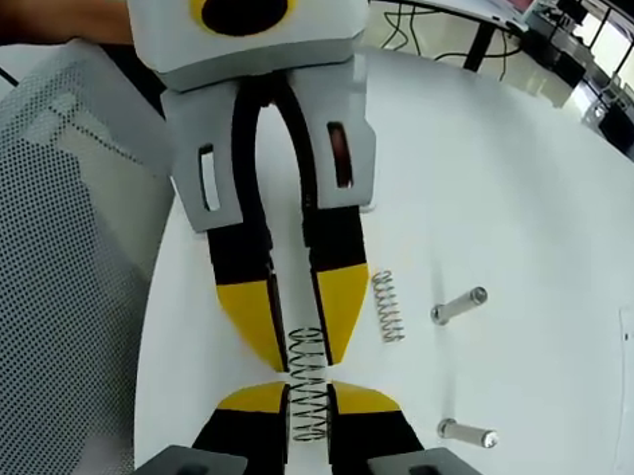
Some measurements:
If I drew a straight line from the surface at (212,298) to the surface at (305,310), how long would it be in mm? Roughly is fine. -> 69 mm
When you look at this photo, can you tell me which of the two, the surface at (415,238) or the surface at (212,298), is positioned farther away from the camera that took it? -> the surface at (415,238)
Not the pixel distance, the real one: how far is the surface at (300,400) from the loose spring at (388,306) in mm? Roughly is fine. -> 111 mm
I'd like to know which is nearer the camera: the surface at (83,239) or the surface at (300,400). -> the surface at (300,400)
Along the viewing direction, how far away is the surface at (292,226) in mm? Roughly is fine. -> 228 mm
